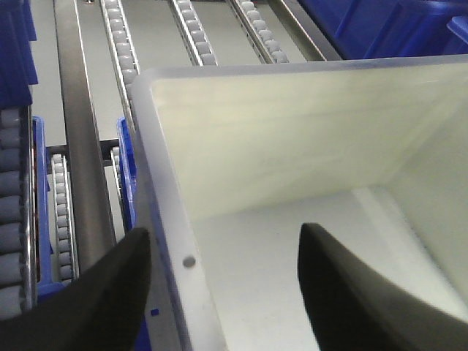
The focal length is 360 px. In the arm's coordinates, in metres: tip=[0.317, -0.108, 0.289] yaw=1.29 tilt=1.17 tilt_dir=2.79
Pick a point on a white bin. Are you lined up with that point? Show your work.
White bin: pixel (352, 146)
Where the gripper would land if lowered straight down: (205, 308)
Offset right in the picture: about 0.177 m
Offset up in the picture: about 0.242 m
Picture right, in the arm's axes = (cos(yaw), sin(yaw)) = (cos(1.29), sin(1.29)) = (0.277, 0.961)
Picture up, in the arm's axes = (-sin(yaw), cos(yaw)) = (-0.961, 0.277)
Move = offset right * picture right + offset up * picture up = 0.177 * (0.277, 0.961) + 0.242 * (-0.961, 0.277) = (-0.184, 0.237) m
New position = tip + move = (0.317, -0.108) + (-0.184, 0.237) = (0.133, 0.129) m
Length of the move = sqrt((-0.184)^2 + 0.237^2) = 0.300 m
Lined up (within 0.02 m)? 0.300 >= 0.02, so no
